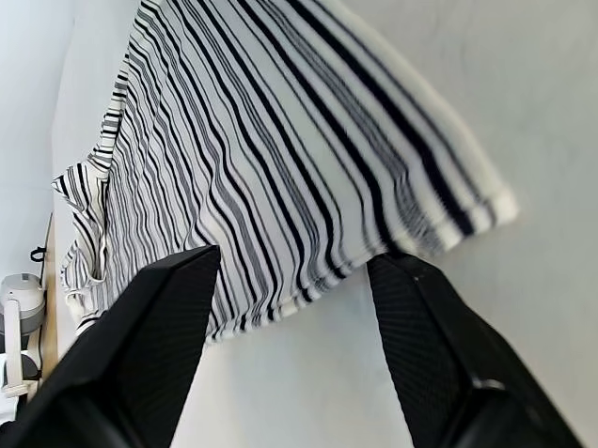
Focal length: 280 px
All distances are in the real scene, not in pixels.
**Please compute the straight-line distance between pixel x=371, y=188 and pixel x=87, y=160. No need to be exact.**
About 397 mm apart.

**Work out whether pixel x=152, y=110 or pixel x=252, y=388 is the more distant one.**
Looks like pixel x=152, y=110.

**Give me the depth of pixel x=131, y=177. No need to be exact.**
Around 292 mm.

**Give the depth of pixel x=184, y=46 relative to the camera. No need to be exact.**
It's 220 mm away.

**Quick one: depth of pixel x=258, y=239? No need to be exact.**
Roughly 138 mm from the viewpoint.

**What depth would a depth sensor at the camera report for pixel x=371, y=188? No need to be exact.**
Maybe 92 mm.

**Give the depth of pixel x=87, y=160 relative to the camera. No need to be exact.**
Looks like 360 mm.

